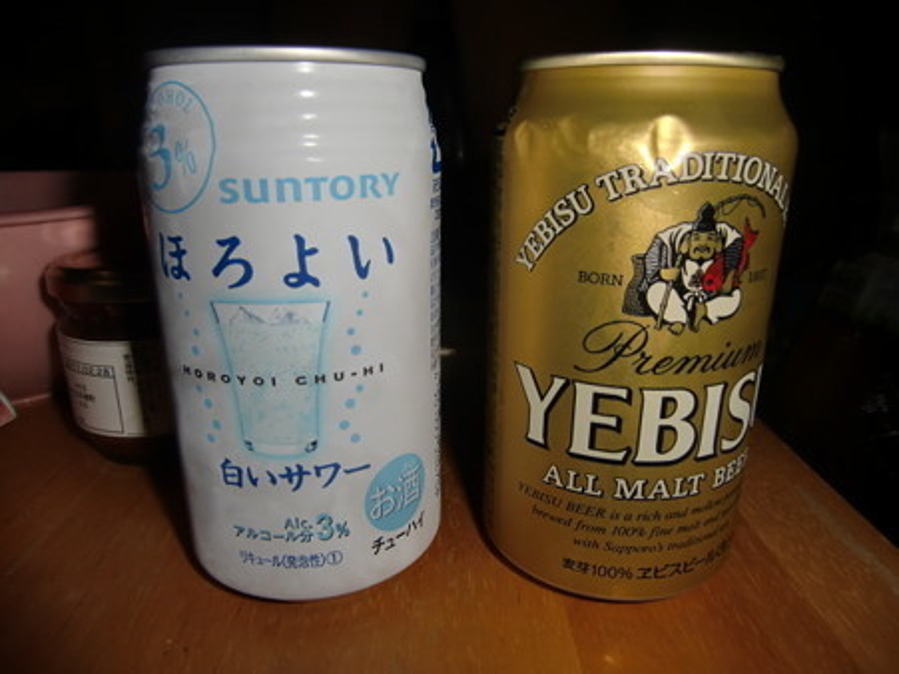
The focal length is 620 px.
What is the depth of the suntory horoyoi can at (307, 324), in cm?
15.6
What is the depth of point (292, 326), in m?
0.12
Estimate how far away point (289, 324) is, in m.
0.12
